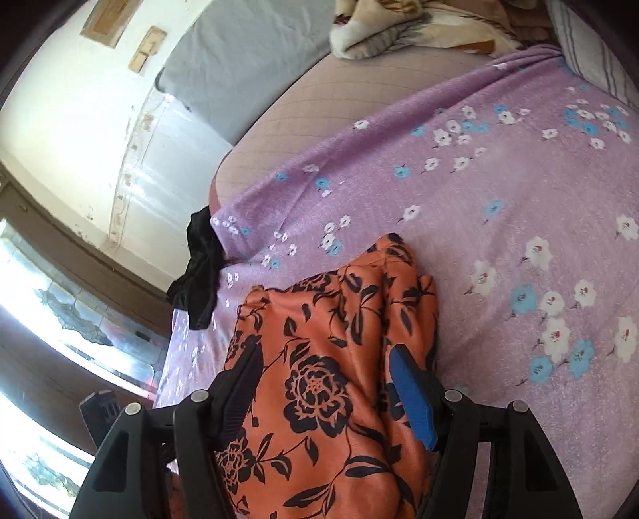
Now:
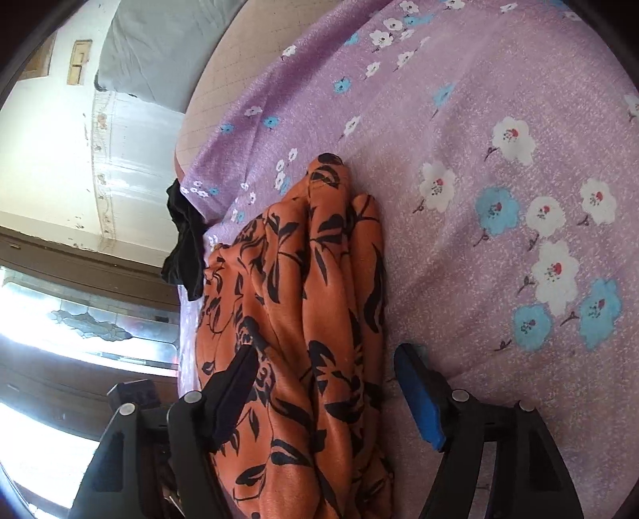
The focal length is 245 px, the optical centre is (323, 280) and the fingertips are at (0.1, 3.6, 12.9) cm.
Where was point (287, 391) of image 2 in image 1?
[366, 418]
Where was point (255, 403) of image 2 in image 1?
[313, 432]
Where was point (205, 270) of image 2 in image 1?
[234, 306]
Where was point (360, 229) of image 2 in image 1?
[424, 300]
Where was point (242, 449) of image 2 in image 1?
[295, 474]
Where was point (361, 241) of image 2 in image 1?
[425, 310]
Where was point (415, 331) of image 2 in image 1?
[460, 376]
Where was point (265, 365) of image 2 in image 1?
[337, 398]
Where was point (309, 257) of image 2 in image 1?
[389, 315]
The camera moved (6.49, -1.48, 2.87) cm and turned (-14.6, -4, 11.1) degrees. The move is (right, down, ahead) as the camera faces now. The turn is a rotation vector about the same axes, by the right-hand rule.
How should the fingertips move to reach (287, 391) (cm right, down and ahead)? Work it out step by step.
Same point in image 1: (366, 418)
Lens distortion: too large to triangulate
Depth by eye ≈ 11.1 cm
Right of the camera ≈ -1.8 cm
Down from the camera ≈ 5.5 cm
From the fingertips = (right, down, depth) − fingertips = (-1.8, 5.5, 11.1) − (0.1, 3.6, 12.9) = (-1.9, 1.9, -1.8) cm
Is that point where the fingertips would close? maybe
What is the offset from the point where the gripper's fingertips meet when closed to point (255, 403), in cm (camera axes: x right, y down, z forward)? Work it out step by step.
Same point in image 1: (313, 432)
Lens distortion: too large to triangulate
Depth by eye ≈ 14.1 cm
Right of the camera ≈ -4.5 cm
Down from the camera ≈ 8.0 cm
From the fingertips = (right, down, depth) − fingertips = (-4.5, 8.0, 14.1) − (0.1, 3.6, 12.9) = (-4.6, 4.4, 1.2) cm
Is that point where the fingertips would close? no
